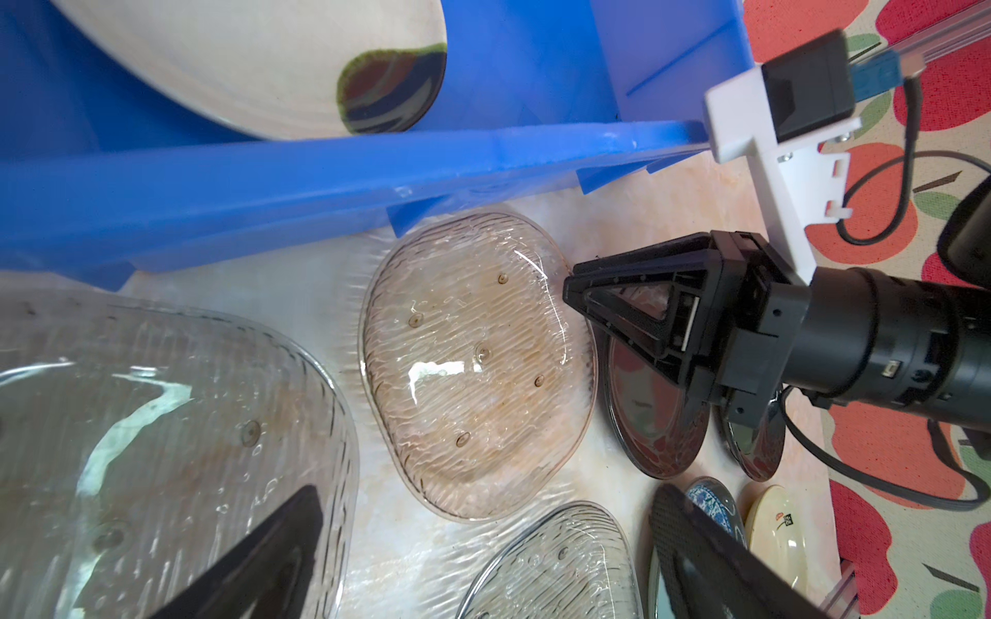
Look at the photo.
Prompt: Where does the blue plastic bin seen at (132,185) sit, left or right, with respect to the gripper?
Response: I'd say left.

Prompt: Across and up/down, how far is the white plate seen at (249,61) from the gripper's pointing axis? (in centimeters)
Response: It's 9.5 cm left and 10.7 cm up in the gripper's frame.

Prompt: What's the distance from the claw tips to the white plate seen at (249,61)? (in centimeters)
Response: Close to 17.9 cm.

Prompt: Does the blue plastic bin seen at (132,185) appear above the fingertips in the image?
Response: Yes.

